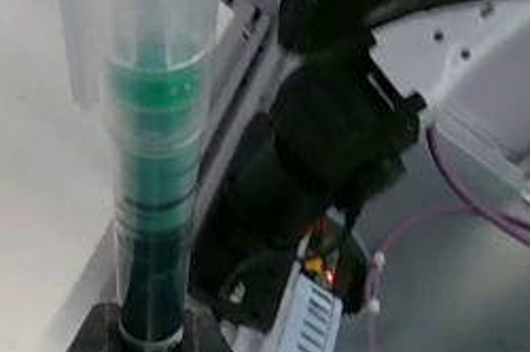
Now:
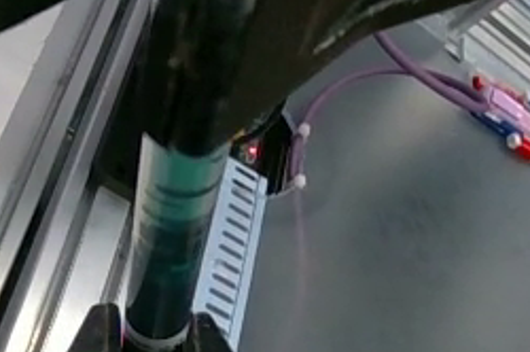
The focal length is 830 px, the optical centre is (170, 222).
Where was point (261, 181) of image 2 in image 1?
[337, 303]
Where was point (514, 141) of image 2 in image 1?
out of view
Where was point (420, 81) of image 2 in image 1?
[493, 223]
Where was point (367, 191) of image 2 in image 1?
[441, 323]
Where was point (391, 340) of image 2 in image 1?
out of view
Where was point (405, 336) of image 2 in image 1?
out of view
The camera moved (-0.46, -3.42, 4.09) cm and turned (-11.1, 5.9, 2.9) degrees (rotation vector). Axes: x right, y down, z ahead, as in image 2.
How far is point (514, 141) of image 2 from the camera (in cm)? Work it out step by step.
In image 1: out of view, so can't triangulate
Depth ~ 75.3 cm
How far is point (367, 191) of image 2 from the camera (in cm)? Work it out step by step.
In image 1: (441, 323)
Lens distortion: small
Corrected for the turn = (441, 323) rotated by (11.1, -5.9, -2.9) degrees = (349, 150)
Shift in y = 150 - 191 = -41 px
Pixels from centre = 150 - 222 = -72 px
Depth = (focal length * move down - pixels from centre * move ahead) / shift = (830 * (-3.42) - (-72) * 4.09) / (-41) = (-2838.6 - (-294.48)) / (-41) = -2544.12 / (-41) = 62.1 cm
